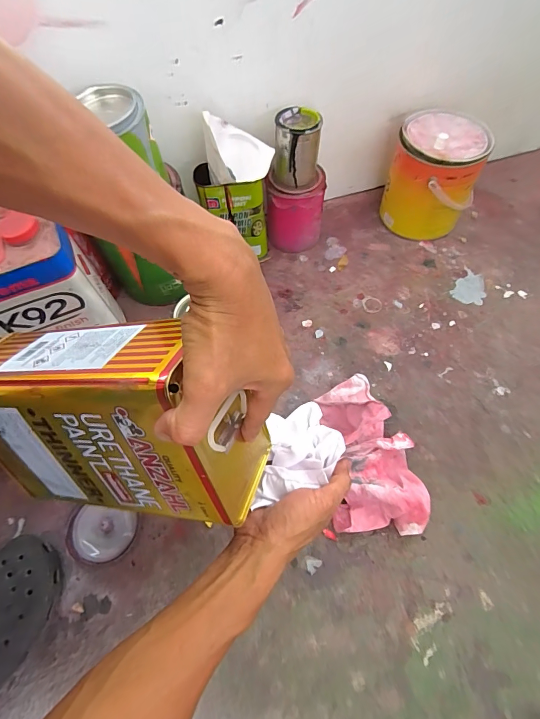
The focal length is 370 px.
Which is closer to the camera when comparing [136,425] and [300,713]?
[136,425]

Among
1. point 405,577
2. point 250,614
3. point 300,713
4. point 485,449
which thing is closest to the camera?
point 250,614

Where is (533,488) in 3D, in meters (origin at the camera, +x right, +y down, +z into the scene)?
(0.384, 0.188, 0.540)

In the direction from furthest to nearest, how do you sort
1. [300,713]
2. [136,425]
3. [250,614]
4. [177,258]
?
[300,713] → [250,614] → [136,425] → [177,258]

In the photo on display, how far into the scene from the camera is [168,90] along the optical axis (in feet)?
1.87

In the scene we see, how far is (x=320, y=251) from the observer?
764 mm

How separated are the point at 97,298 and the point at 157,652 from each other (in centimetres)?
45.0

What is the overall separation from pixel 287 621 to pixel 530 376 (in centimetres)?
53.7

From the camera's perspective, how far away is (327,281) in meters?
0.73

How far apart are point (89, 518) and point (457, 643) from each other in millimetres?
506

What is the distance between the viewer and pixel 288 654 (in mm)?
457

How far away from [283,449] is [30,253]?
1.291 ft

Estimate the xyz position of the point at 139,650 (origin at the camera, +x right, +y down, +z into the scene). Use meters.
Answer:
(-0.101, 0.225, 0.287)

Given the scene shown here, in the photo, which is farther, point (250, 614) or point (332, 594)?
point (332, 594)

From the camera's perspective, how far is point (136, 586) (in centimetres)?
49.8

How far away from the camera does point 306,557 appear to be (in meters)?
0.50

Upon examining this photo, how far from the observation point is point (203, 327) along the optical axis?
0.741 feet

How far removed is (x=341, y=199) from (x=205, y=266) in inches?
28.70

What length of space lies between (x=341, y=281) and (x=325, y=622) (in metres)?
0.56

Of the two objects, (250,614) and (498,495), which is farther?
(498,495)

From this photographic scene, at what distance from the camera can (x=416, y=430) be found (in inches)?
23.09

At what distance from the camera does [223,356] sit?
22.8cm

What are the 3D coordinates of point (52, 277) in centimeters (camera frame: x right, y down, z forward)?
(-28.0, -10.5, 47.7)
